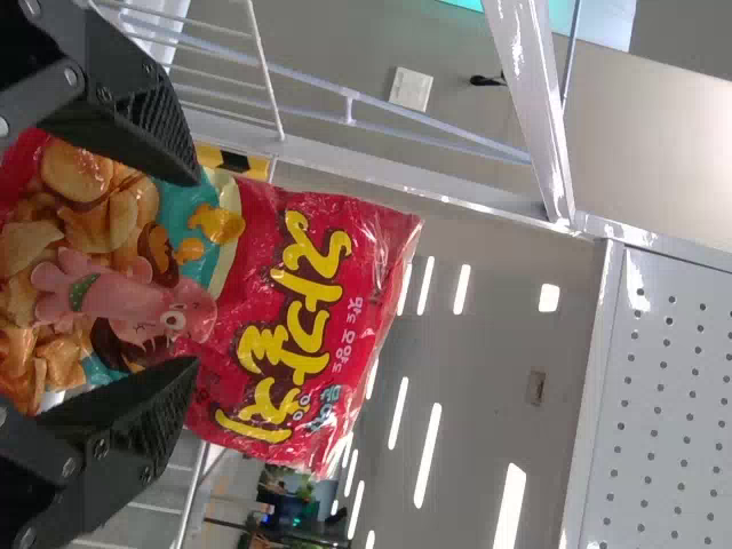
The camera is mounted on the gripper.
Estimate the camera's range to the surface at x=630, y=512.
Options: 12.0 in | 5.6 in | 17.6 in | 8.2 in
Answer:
12.0 in
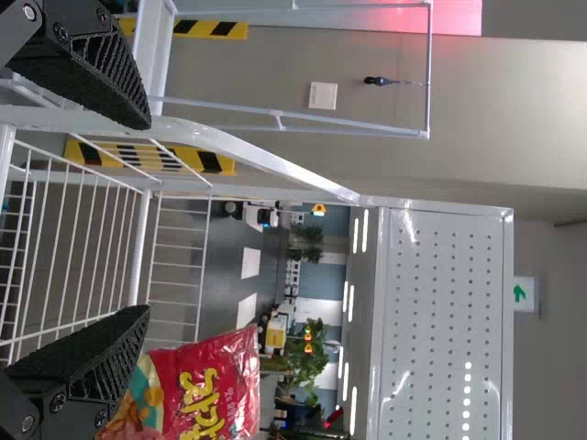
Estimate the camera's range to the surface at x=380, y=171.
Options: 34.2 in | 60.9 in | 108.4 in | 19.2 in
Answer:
60.9 in
